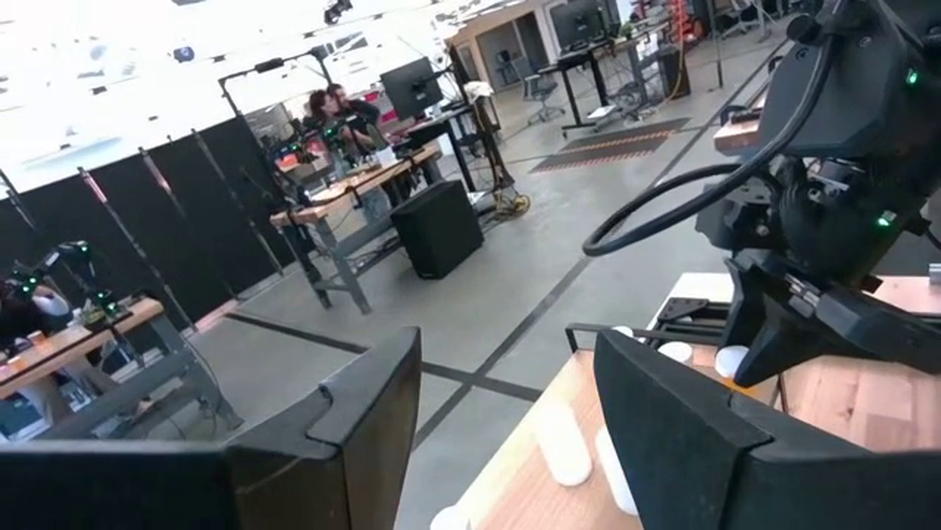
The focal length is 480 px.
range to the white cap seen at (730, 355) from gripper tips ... 31 cm.
